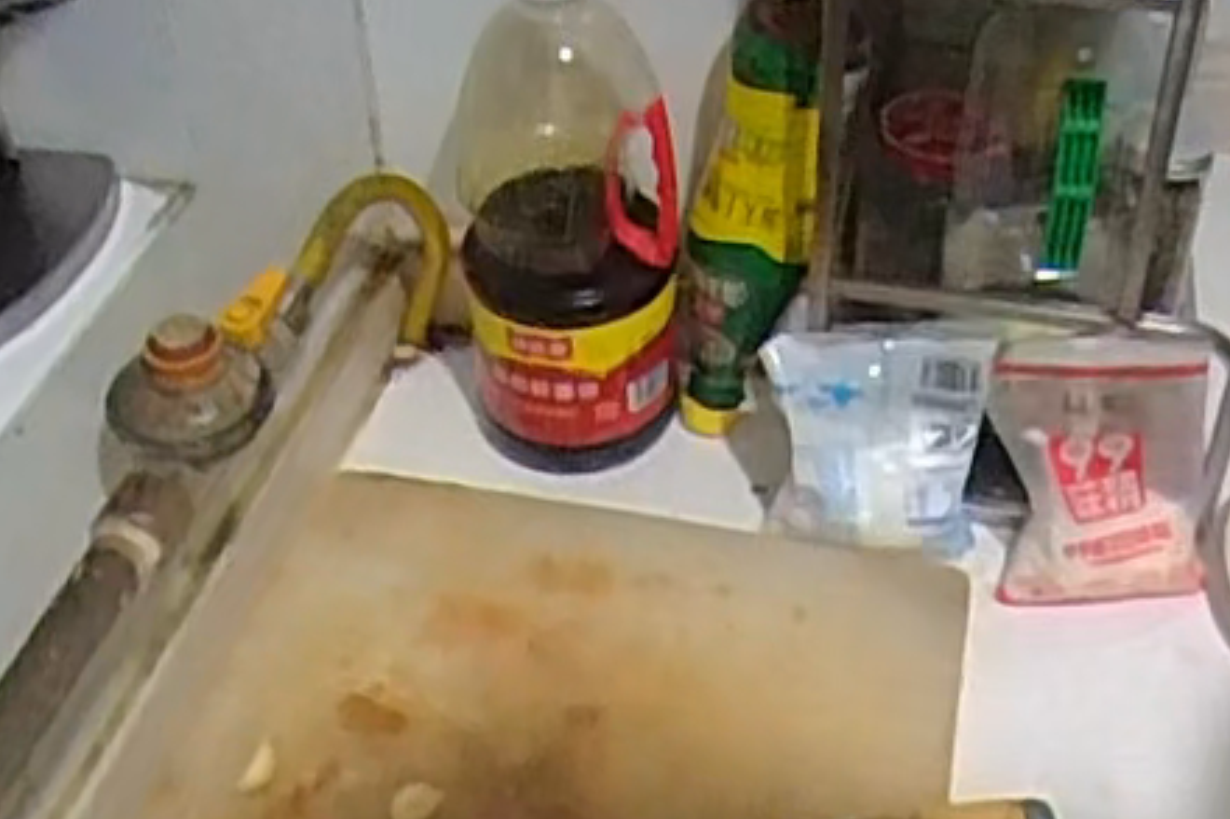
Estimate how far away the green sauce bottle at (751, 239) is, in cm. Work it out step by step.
Edge pixels: (781, 0), (719, 435)
Actual size ≈ 24.1 cm
Size in the image = √((781 - 719)² + (435 - 0)²) = 439 px
Focal length ≈ 1600 px
Depth = focal length · actual size / size in the image = 1600 · 24.1 / 439 = 87.8 cm
